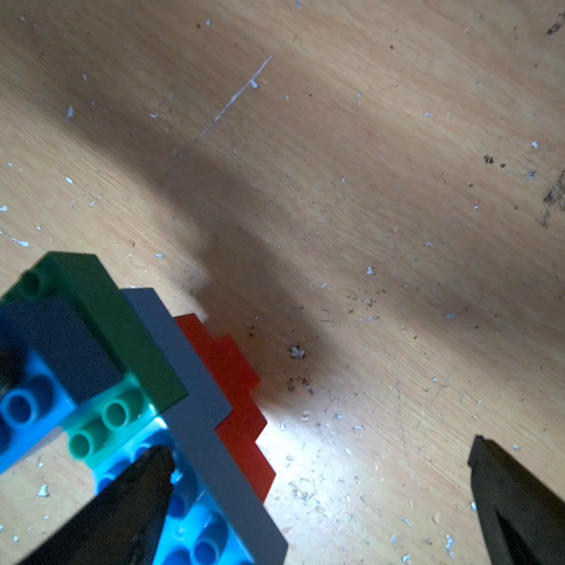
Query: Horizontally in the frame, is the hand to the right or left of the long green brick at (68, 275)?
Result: Right.
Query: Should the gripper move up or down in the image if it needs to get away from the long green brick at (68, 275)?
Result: Down.
